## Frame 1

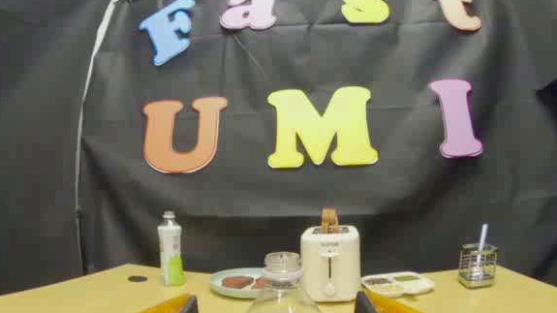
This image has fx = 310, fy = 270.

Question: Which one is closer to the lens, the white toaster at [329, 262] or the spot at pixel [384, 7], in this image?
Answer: the white toaster at [329, 262]

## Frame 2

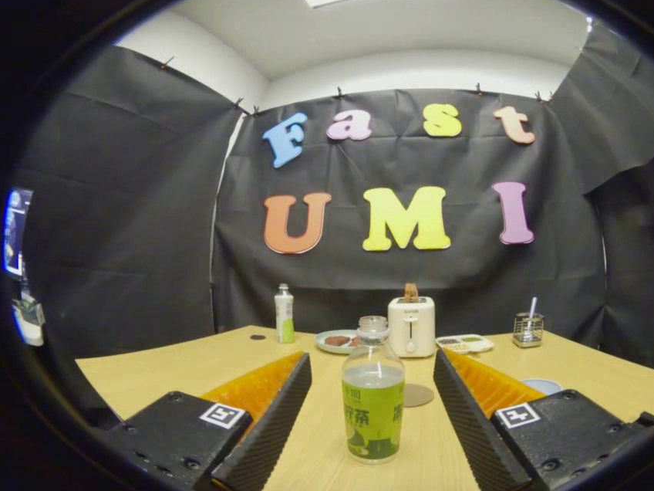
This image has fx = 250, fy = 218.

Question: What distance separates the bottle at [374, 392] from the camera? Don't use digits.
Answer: seventeen centimetres

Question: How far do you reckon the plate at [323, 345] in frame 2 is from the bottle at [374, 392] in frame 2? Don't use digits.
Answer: forty-nine centimetres

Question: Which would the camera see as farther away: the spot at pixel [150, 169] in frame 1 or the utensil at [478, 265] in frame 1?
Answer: the spot at pixel [150, 169] in frame 1

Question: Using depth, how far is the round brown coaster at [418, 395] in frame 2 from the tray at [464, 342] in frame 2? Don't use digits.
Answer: thirty-two centimetres

